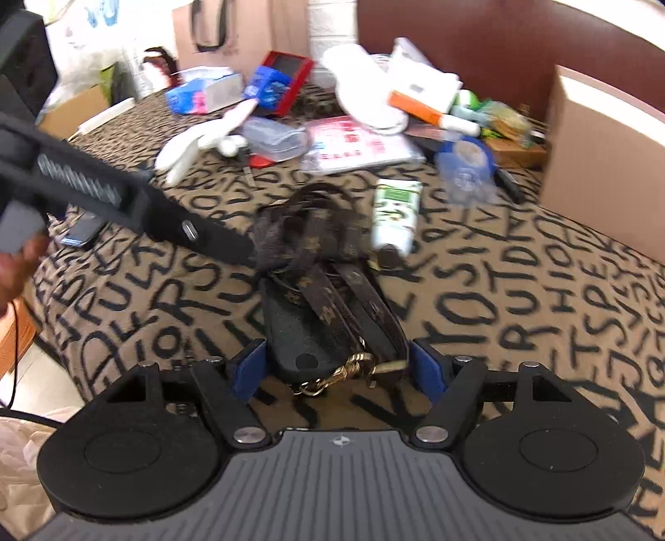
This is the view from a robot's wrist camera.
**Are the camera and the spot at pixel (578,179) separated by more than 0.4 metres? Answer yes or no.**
No.

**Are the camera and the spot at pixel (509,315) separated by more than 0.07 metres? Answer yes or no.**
Yes.

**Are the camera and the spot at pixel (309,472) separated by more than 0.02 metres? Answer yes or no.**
Yes.

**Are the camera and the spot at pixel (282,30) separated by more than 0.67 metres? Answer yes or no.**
No.

